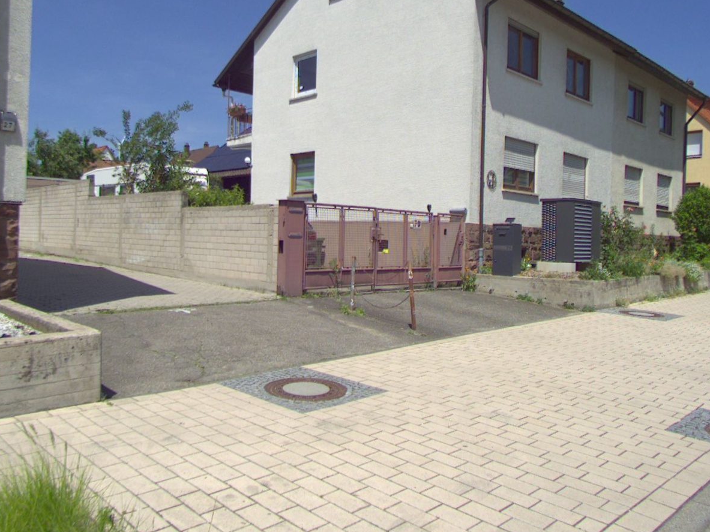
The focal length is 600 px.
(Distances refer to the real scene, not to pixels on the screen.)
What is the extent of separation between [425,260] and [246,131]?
875 centimetres

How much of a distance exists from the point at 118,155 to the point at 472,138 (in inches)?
359

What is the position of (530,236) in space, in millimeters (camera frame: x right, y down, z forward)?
(4550, -756, 16225)

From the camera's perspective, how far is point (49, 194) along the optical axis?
18.2 metres

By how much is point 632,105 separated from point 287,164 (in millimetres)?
12994

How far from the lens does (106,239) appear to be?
15.3 m

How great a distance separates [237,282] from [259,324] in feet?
10.9

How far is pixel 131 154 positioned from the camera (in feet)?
49.9

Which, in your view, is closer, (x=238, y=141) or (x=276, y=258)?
(x=276, y=258)

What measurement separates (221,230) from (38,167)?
91.0 feet

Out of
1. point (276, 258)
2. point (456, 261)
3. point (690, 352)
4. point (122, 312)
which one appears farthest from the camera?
point (456, 261)

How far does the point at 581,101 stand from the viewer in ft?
59.5

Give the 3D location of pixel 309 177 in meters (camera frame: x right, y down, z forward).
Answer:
(-1.43, -2.63, 18.23)

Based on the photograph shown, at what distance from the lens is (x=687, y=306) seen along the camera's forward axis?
13453mm

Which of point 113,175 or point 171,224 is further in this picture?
point 113,175

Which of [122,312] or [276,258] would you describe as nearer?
[122,312]

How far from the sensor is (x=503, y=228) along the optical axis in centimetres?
1369

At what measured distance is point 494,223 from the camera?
14626 millimetres

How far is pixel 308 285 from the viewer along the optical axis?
10.6 meters

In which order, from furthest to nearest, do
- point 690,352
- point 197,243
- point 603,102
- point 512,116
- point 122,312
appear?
point 603,102 → point 512,116 → point 197,243 → point 690,352 → point 122,312

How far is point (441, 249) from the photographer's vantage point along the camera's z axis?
48.0 feet

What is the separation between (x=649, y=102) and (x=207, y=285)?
1820 cm

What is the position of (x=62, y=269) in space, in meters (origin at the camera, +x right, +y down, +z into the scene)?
(-6.88, 0.09, 13.38)
